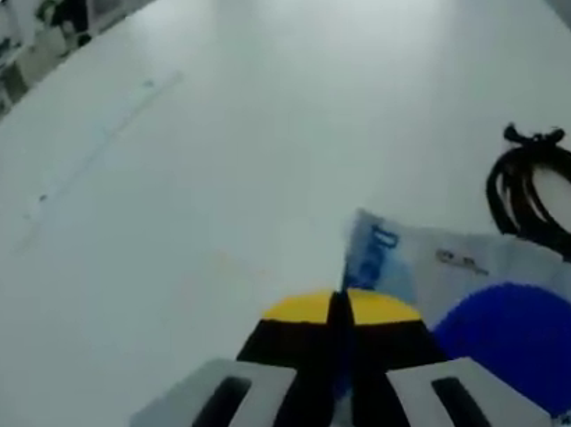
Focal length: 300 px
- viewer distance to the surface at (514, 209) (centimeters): 14.7
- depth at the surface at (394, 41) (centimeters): 30.0
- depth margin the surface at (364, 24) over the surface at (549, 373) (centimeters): 25.2
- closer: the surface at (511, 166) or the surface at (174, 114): surface at (511, 166)
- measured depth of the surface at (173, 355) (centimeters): 14.8
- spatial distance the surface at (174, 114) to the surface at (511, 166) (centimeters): 30.5
